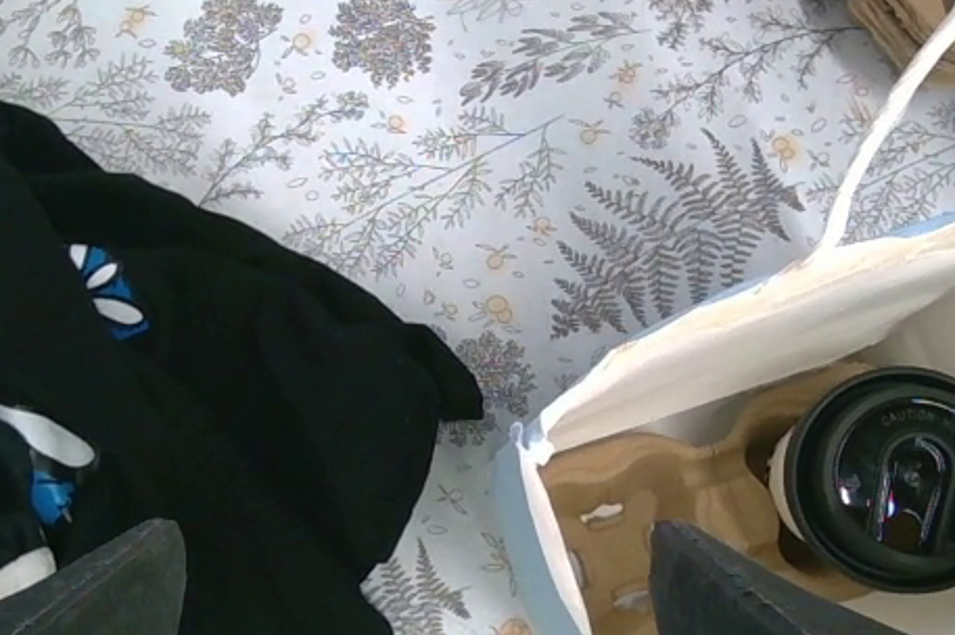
To line up with the black lid, the gripper must shift right.
Distance from the fingertips to the black cloth at [255, 404]: 31.9 centimeters.
